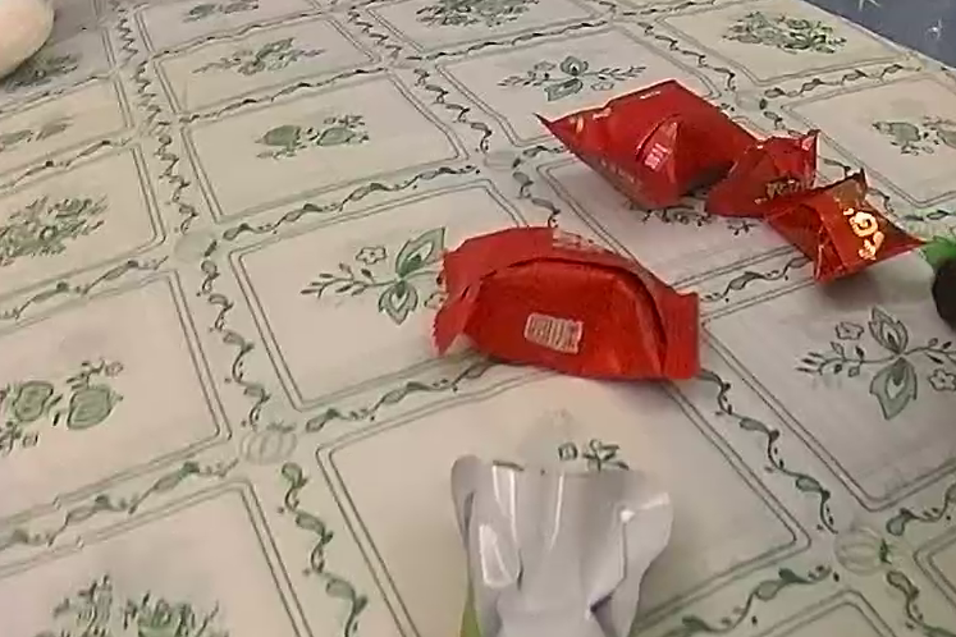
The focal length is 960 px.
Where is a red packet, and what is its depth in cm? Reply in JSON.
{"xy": [541, 297], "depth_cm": 21.9}
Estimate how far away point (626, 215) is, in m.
0.28
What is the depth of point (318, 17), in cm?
39.6
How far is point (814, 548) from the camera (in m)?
0.20
